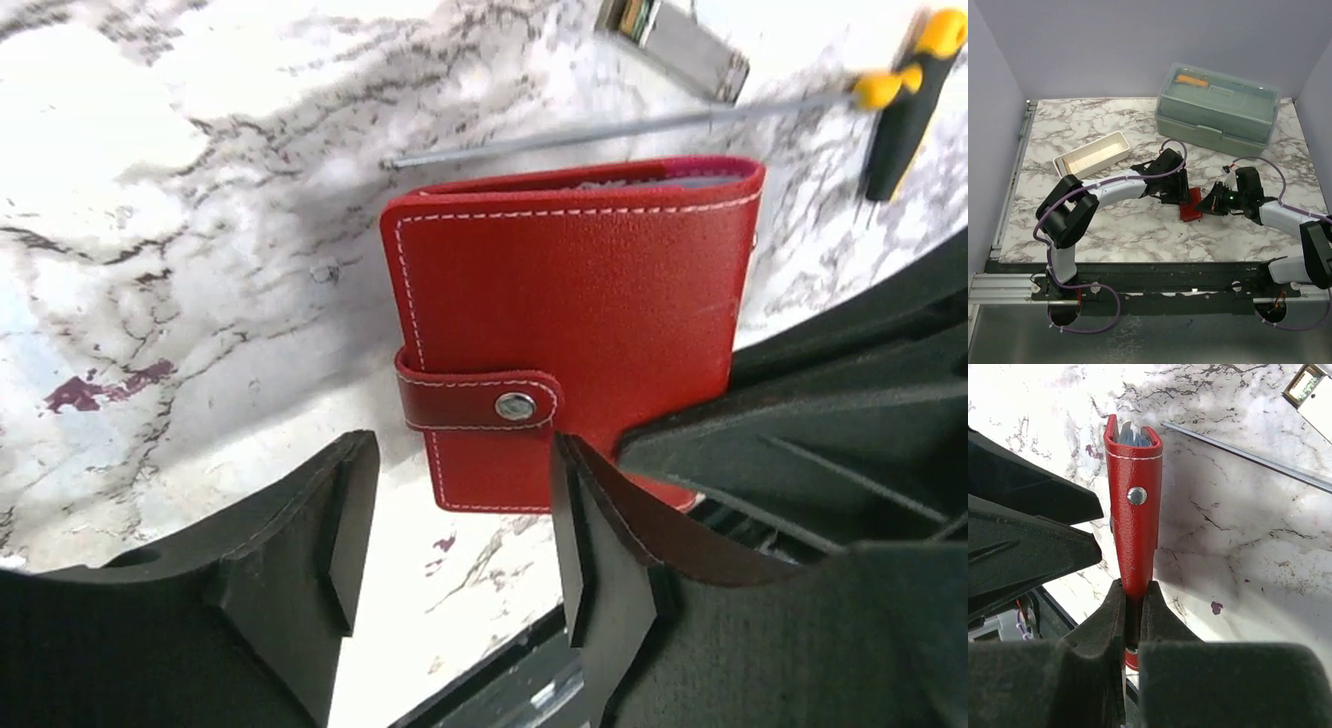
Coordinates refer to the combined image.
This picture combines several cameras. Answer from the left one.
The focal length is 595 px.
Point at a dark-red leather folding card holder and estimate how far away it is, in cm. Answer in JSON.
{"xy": [576, 342], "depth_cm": 13.5}
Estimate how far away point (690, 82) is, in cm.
17.7
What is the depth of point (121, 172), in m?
0.115
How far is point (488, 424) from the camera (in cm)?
14.8
